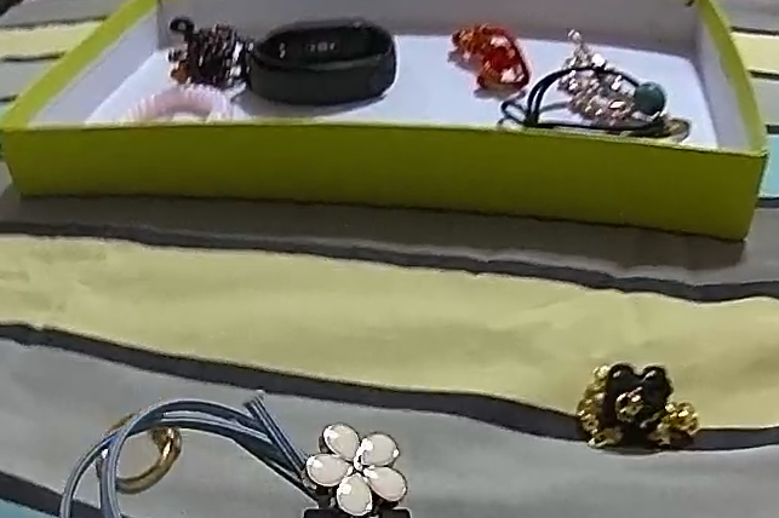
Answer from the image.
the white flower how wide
That'd be about 1.7 centimetres.
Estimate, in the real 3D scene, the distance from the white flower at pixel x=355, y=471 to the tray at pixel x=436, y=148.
About 12.8 centimetres apart.
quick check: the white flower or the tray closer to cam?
That would be the white flower.
